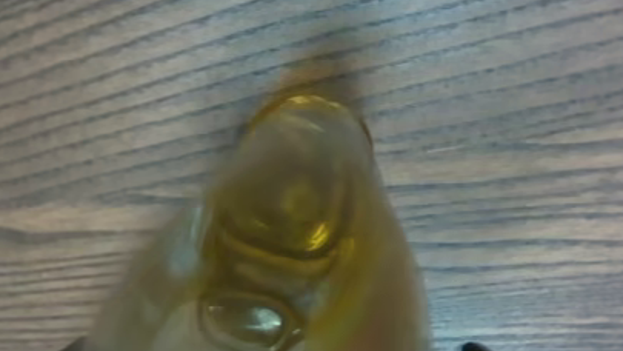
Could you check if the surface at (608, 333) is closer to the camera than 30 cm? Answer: yes
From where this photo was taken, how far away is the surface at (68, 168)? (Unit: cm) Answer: 18.3 cm
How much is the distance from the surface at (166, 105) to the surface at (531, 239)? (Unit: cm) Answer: 13.8 cm
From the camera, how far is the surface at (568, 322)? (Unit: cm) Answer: 18.9 cm
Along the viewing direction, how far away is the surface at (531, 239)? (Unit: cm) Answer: 18.2 cm
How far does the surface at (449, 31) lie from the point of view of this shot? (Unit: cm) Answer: 16.6 cm
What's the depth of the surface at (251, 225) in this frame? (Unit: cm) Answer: 17.5 cm
